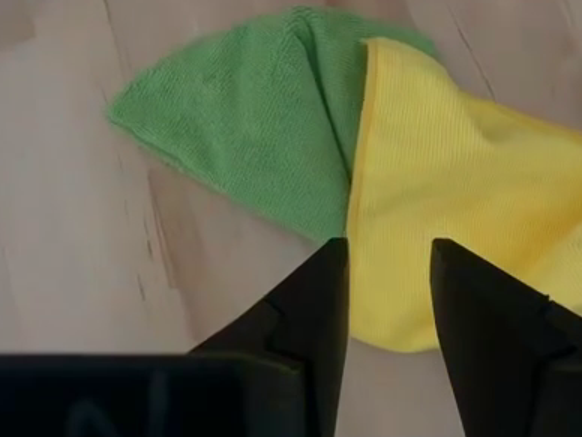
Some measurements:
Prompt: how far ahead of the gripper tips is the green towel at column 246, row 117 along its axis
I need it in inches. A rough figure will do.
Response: 7 inches

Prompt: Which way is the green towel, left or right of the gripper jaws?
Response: Left

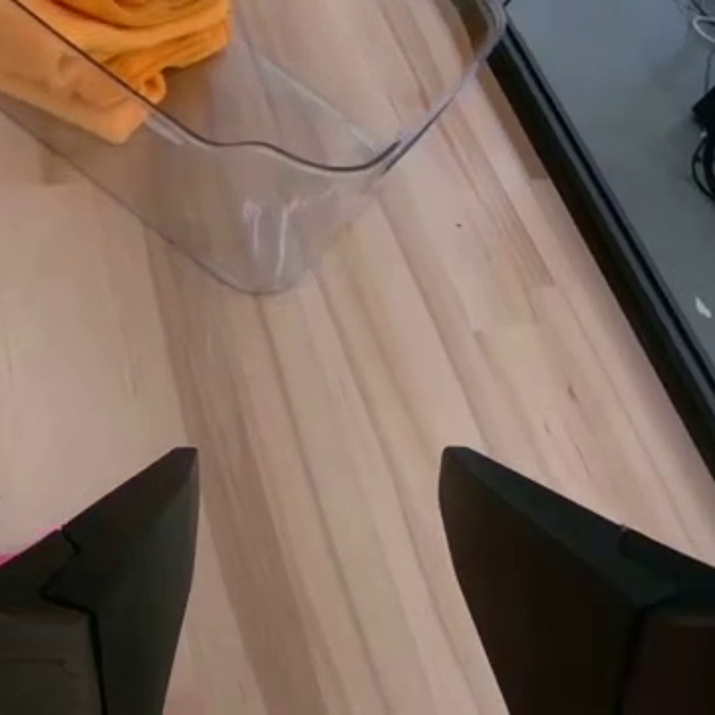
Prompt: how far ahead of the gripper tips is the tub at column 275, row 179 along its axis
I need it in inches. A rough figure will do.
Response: 11 inches

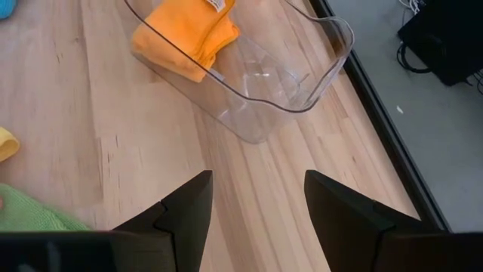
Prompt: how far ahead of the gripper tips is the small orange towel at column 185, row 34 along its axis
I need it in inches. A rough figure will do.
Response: 9 inches

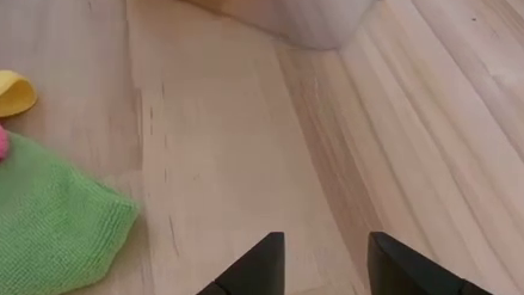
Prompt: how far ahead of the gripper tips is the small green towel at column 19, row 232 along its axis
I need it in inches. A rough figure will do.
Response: 3 inches

